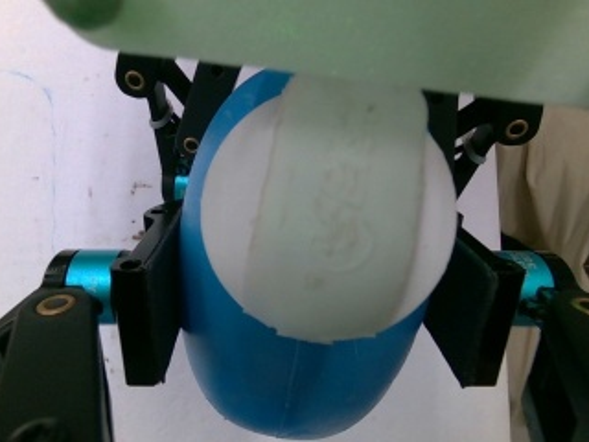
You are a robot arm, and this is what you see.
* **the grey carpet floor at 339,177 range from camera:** Not found
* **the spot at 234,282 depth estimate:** 2.7 inches
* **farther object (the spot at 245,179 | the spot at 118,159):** The spot at 118,159
